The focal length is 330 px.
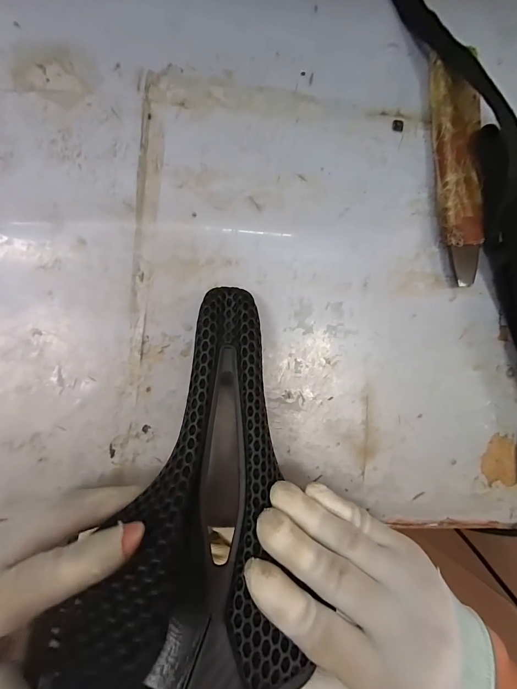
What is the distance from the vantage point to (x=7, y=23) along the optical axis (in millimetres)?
226

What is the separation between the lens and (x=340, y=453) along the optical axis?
0.259 meters

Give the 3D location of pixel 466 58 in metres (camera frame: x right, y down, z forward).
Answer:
(0.162, -0.224, 0.255)

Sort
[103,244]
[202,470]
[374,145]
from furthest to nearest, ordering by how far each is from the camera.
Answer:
[374,145] > [103,244] > [202,470]

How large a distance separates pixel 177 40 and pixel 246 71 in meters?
0.055

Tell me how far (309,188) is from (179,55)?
0.138 metres

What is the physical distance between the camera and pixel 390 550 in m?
0.198

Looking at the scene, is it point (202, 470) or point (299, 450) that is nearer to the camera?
point (202, 470)

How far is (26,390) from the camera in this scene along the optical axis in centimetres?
23.2

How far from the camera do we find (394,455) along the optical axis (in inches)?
10.37

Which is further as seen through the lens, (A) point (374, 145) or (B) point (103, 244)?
(A) point (374, 145)

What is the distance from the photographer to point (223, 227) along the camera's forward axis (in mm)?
248

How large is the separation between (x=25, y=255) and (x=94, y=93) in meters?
0.128

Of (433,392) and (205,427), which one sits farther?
(433,392)

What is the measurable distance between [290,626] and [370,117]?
35.3 cm

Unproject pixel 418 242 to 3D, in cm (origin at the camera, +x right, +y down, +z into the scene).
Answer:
(13.1, -8.4, 26.8)

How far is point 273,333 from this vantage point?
0.835ft

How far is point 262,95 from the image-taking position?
9.91 inches

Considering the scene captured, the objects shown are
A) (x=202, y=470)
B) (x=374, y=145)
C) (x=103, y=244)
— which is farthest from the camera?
(x=374, y=145)

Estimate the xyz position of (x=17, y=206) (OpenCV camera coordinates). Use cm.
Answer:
(-17.0, -9.8, 23.0)

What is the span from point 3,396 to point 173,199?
0.187 metres

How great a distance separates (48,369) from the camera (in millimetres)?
233

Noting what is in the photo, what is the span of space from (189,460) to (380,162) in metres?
0.268
